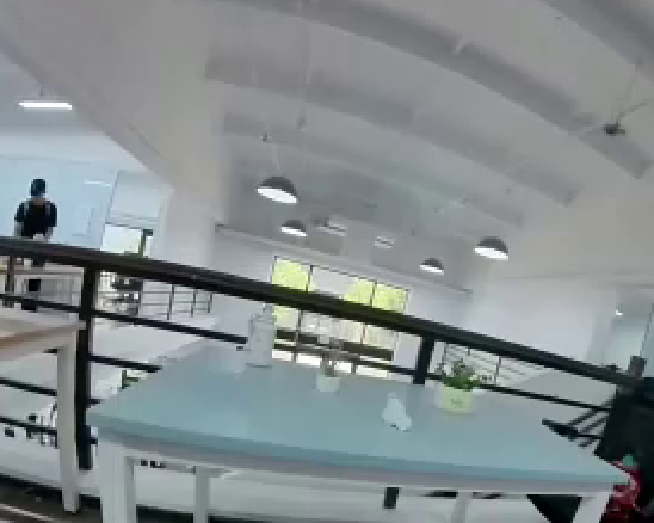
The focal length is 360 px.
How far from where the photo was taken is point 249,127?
5.76 m

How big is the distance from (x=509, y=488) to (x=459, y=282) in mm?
6531

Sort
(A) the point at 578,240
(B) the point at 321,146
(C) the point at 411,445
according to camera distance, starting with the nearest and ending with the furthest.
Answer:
(C) the point at 411,445, (A) the point at 578,240, (B) the point at 321,146

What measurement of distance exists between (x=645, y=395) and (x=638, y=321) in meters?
4.51

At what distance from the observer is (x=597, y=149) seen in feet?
12.14

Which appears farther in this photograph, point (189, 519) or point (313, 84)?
point (313, 84)

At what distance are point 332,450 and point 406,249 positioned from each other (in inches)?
263.64

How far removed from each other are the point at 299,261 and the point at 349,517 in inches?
235.25

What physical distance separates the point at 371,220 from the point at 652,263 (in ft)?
15.60

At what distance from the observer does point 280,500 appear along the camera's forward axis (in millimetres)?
1389

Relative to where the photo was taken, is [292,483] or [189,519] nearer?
[189,519]

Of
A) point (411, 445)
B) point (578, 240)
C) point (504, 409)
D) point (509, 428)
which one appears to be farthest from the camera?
point (578, 240)

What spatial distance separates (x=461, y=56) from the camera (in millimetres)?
3572

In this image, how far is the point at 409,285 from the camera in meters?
7.01

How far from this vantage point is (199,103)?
5109 mm

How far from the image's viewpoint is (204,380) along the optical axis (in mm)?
879

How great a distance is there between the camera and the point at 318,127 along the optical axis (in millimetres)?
5412

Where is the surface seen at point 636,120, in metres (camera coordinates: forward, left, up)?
(3.053, -3.017, 1.795)

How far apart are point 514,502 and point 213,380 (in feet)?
5.59

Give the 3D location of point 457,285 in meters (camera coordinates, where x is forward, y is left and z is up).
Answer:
(6.757, -2.441, -0.380)

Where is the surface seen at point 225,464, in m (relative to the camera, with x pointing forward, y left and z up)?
(0.577, 0.193, -0.325)

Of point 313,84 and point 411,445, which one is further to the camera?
point 313,84

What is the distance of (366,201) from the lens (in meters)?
6.74
